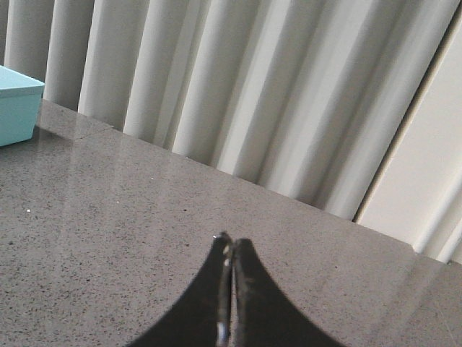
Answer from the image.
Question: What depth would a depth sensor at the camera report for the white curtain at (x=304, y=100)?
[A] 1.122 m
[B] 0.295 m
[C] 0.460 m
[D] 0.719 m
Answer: D

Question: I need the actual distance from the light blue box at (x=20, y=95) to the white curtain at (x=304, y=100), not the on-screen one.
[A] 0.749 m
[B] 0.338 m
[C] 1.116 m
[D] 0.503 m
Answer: D

